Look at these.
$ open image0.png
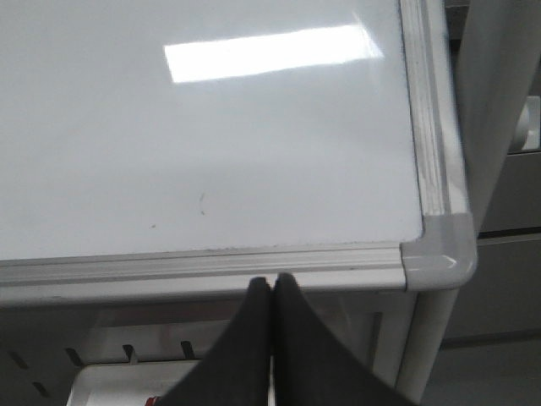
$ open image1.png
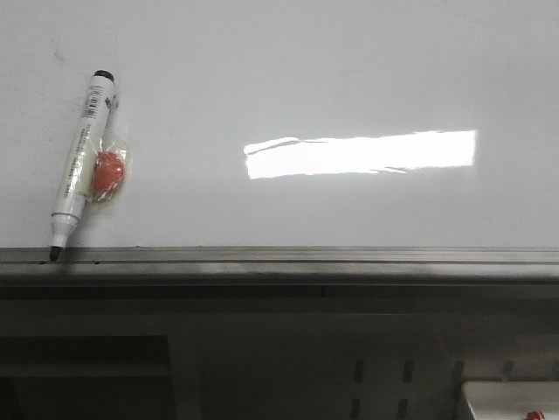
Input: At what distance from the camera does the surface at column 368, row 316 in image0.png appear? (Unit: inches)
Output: 9.1 inches
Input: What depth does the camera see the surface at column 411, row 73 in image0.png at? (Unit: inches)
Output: 7.6 inches
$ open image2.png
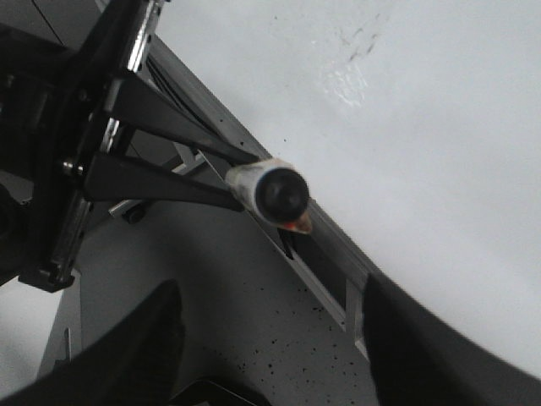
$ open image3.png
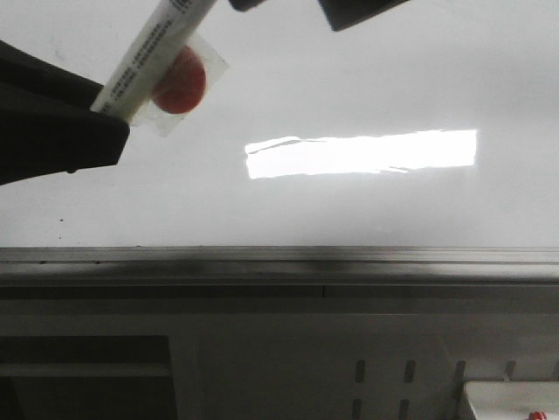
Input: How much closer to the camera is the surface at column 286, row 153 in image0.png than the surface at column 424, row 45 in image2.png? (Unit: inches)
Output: 1.8 inches
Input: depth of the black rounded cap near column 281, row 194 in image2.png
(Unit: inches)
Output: 4.9 inches
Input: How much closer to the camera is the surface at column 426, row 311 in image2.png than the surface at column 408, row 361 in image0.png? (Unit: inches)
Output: 7.5 inches
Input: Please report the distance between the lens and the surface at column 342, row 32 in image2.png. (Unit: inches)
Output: 10.7 inches
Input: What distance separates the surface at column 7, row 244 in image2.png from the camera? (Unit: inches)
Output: 13.8 inches
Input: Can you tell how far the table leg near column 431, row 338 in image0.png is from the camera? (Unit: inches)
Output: 9.9 inches
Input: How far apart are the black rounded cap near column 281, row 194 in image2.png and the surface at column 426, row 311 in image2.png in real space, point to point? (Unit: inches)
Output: 2.1 inches
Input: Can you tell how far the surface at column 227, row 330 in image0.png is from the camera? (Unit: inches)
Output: 3.3 inches
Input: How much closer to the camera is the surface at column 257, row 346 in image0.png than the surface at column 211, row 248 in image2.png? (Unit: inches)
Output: 46.6 inches
